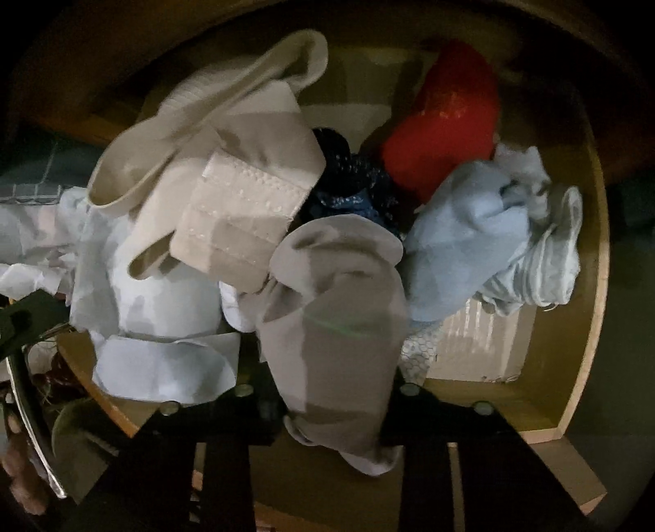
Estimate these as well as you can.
Please give distance of the surface at [350, 417] from the surface at [222, 461].
Answer: 4.1 centimeters
Which lies at a shorter distance from the camera: the surface at [423, 134] or the surface at [350, 417]?
Answer: the surface at [350, 417]
Tell me how far into the scene the surface at [333, 97] sits, measured from the camera.
Answer: 16.6 centimeters
Between the surface at [222, 461] and the surface at [360, 388], which is at greater depth?
Answer: the surface at [360, 388]
Depth to the surface at [421, 84], please.
Answer: 14.6 centimeters
Give the depth of the surface at [357, 496] relative to the camera.
Answer: 7.6 centimeters
